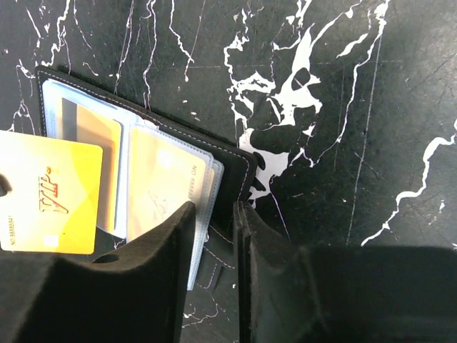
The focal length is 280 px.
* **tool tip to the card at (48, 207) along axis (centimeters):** 1.2
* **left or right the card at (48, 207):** left
